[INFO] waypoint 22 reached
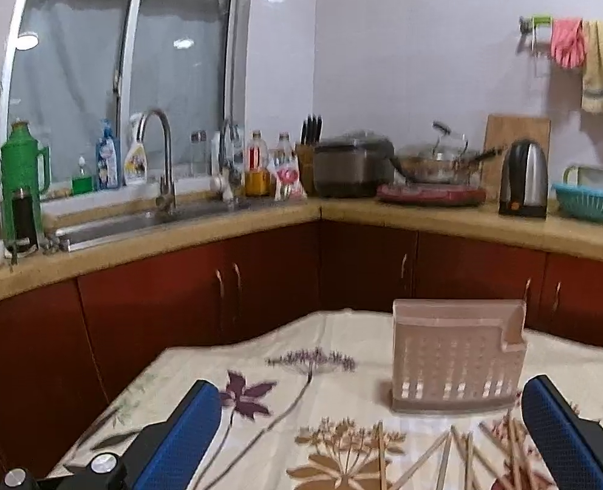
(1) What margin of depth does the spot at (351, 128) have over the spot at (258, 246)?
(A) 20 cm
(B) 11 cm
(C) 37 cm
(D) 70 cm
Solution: D
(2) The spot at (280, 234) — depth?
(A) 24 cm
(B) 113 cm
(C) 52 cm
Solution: B
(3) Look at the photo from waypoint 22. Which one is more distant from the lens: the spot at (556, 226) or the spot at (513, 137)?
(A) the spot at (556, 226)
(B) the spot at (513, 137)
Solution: B
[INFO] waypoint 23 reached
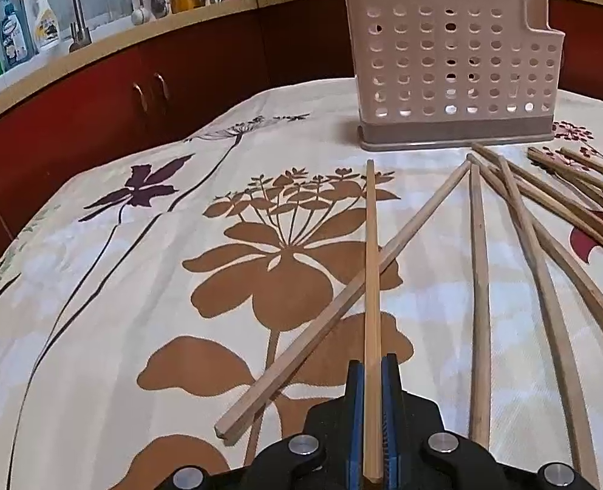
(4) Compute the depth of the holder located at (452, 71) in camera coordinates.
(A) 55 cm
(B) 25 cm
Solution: B
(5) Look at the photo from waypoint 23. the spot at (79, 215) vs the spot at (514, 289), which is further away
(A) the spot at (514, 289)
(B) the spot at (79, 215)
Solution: B
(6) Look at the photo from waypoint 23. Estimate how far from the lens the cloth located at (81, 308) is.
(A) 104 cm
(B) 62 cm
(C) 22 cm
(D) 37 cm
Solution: C
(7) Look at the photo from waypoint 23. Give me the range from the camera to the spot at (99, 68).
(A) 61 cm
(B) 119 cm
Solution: A
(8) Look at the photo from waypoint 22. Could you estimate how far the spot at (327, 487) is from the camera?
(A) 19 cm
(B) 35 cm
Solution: B
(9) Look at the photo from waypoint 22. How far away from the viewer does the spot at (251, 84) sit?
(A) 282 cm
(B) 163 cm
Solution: B
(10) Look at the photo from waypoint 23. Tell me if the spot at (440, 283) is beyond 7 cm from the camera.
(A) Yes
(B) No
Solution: A
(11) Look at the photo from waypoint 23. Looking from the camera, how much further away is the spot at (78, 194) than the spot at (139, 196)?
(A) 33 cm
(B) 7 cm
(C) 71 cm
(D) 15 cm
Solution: B
